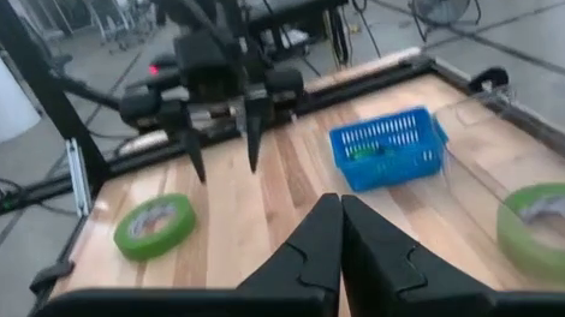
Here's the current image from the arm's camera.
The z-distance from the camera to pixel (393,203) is 505 millimeters.
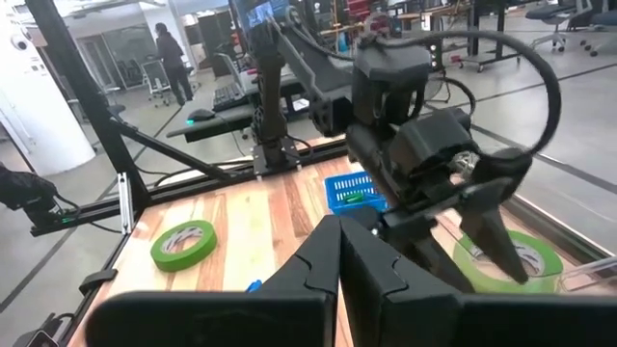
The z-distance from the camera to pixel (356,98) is 311 millimeters.
